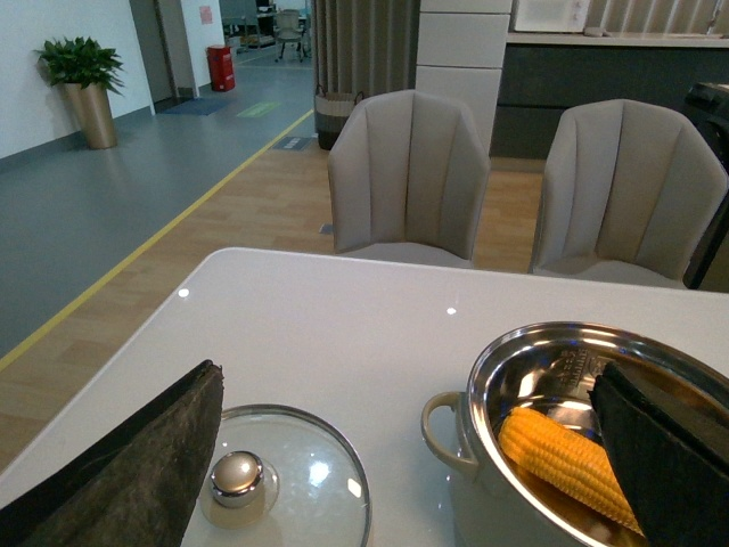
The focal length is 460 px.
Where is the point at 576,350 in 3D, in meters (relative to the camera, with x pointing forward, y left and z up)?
(0.441, -0.208, -0.068)

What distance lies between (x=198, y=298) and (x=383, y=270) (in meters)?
0.319

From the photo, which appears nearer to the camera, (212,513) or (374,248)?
(212,513)

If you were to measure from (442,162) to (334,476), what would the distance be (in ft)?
3.632

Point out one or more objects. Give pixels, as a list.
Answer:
- glass lid (284,478)

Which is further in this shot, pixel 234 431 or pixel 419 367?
pixel 419 367

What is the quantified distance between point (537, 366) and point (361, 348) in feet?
0.875

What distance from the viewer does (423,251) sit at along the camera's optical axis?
148.8 cm

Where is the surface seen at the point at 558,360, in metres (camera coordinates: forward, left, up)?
(0.442, -0.191, -0.078)

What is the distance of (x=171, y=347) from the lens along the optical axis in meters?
0.644

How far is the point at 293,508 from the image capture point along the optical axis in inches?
17.11

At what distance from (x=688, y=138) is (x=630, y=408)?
4.645 ft

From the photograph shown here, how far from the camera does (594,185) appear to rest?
4.305 feet

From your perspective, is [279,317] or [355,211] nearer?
[279,317]

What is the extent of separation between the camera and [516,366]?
426 mm

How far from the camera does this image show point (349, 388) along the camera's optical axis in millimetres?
575

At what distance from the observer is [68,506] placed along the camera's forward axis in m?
0.060

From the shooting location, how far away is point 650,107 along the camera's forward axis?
1.212m
